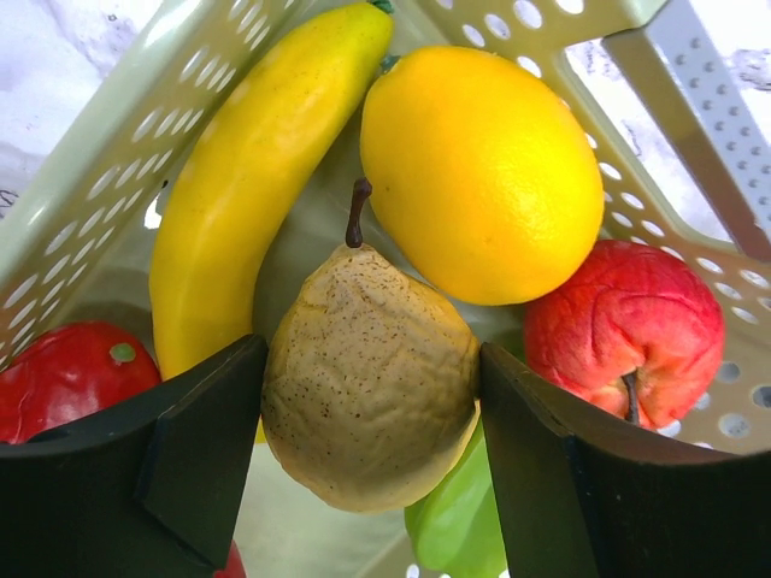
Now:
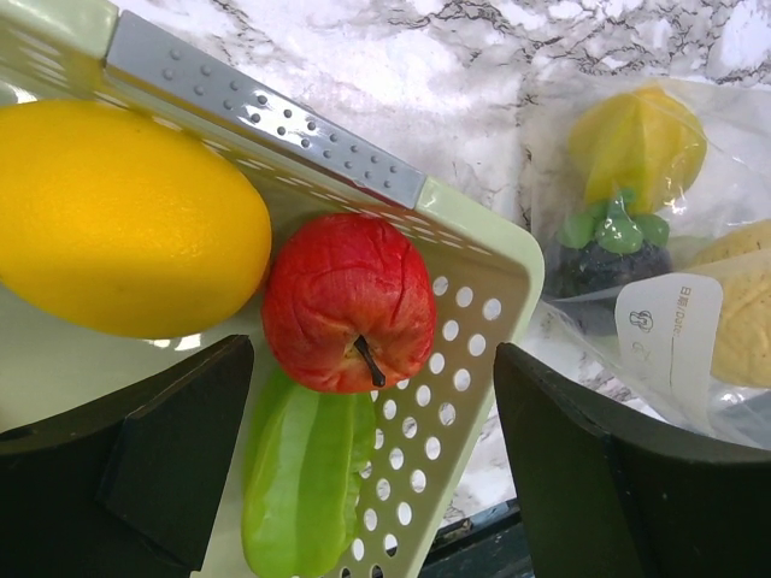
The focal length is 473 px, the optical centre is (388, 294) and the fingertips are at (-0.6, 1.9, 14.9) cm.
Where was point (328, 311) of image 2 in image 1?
[632, 333]
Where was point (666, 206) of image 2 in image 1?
out of view
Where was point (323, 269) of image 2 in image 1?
[639, 291]
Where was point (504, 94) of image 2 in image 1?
out of view
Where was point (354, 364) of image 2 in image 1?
[614, 394]
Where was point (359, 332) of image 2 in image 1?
[644, 366]
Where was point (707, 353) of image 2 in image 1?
out of view
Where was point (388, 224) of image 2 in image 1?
[693, 271]
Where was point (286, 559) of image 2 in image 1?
[448, 552]
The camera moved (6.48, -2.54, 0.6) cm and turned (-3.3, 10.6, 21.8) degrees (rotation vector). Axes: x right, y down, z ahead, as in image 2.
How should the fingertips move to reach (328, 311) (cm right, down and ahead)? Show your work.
Same point in image 1: (632, 333)
Lens distortion: small
Corrected for the turn = (632, 333) rotated by (3.3, -10.6, -21.8) degrees = (524, 233)
Parallax in x = 524 - 328 = 196 px
Pixels from centre = 524 - 388 = 136 px
Depth = (focal length * move right - pixels from centre * move ahead) / parallax = (473 * 6.48 - 136 * 0.6) / 196 = (3065.04 - 81.6) / 196 = 2983.44 / 196 = 15.2 cm
Right of the camera = (x - centre x) * depth / focal length = (328 - 388) * 15.2 / 473 = -1.9 cm
Down from the camera = (y - centre y) * depth / focal length = (311 - 294) * 15.2 / 473 = 0.5 cm
From the fingertips = (right, down, depth) - fingertips = (-1.9, 0.5, 15.2) - (-0.6, 1.9, 14.9) = (-1.3, -1.4, 0.3) cm
Between the fingers? maybe
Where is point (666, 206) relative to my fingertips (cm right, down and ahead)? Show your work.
Same point in image 1: out of view, so can't triangulate
Depth ~ 21.9 cm
Right of the camera = (x - centre x) * depth / focal length = (666 - 388) * 21.9 / 473 = 12.9 cm
Down from the camera = (y - centre y) * depth / focal length = (206 - 294) * 21.9 / 473 = -4.1 cm
From the fingertips = (right, down, depth) - fingertips = (12.9, -4.1, 21.9) - (-0.6, 1.9, 14.9) = (13.5, -6.0, 7.0) cm
Between the fingers? no
